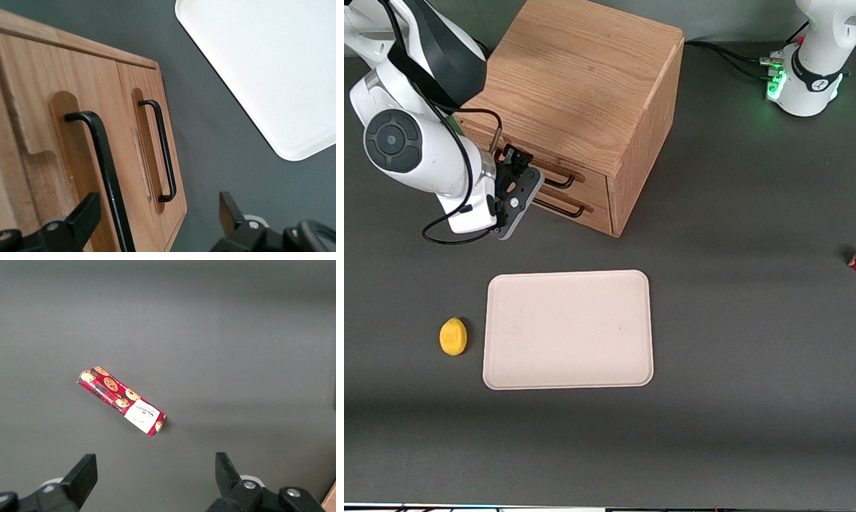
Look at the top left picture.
How far is the thin black bar handle at column 105, row 167 from the tool's pointing line, up or down, in the wrist camera image?
1.5 cm up
How far is the beige tray at column 273, row 69 from the tool's pointing line, up or down, in the wrist camera image?
12.8 cm up
Could you tell me how far to the left or right the beige tray at column 273, row 69 is from the fingers?
19.2 cm right
how far ahead along the gripper direction is the thin black bar handle at column 105, row 167
roughly 1.9 cm
